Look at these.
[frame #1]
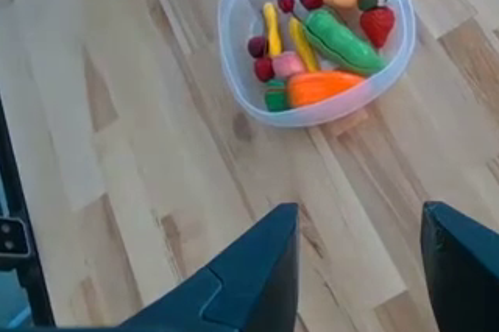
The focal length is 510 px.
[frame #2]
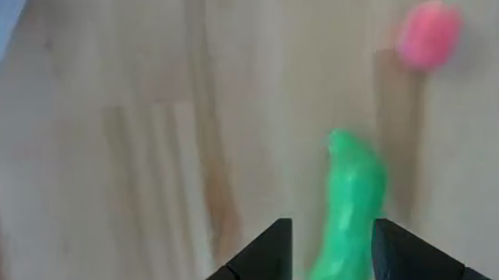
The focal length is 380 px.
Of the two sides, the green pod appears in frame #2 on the right.
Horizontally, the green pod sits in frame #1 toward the right.
